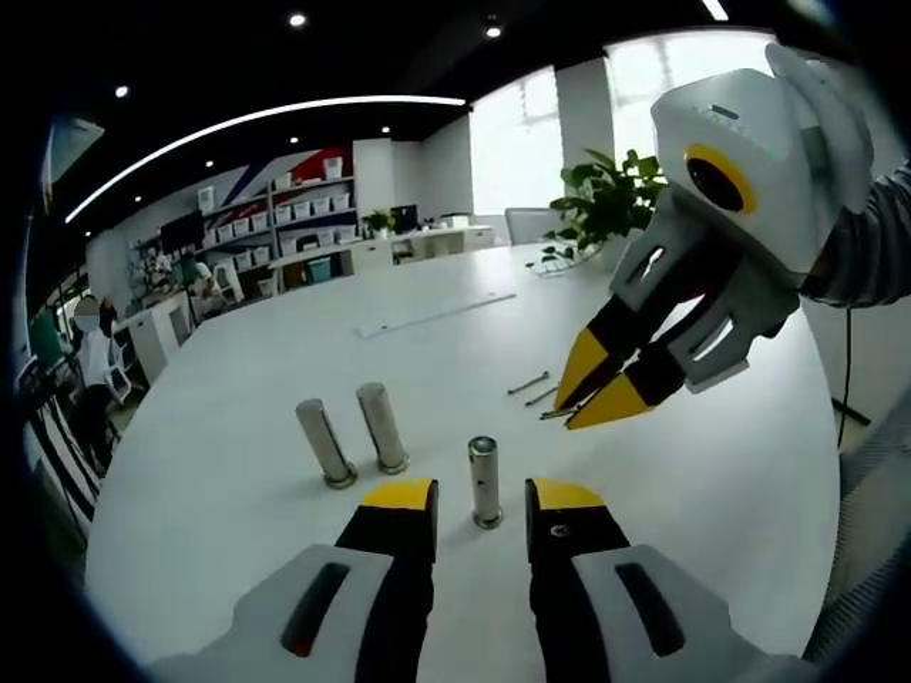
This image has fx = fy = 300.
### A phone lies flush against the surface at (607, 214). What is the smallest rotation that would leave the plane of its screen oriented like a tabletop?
Roughly 82°.

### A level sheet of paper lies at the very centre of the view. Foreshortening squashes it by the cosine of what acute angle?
Roughly 66°.

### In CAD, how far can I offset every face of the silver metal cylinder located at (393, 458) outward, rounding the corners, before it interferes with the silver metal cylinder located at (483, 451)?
Roughly 6 cm.

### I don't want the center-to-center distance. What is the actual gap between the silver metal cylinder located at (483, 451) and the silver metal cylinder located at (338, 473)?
Roughly 9 cm.

